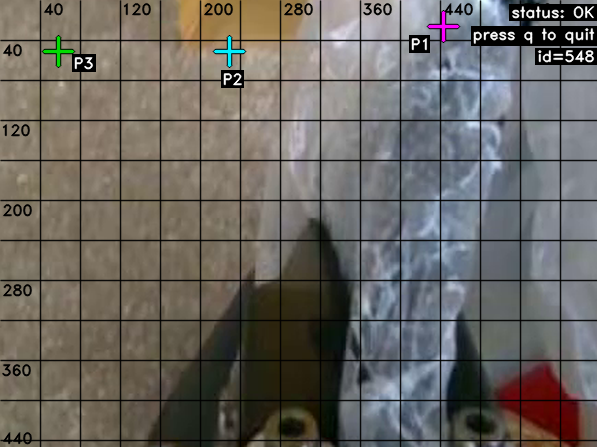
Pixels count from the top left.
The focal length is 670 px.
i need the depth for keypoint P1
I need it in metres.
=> 0.105
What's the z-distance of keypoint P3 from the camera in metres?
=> 0.319
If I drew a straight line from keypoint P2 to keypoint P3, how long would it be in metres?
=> 0.089
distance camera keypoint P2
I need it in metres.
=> 0.362
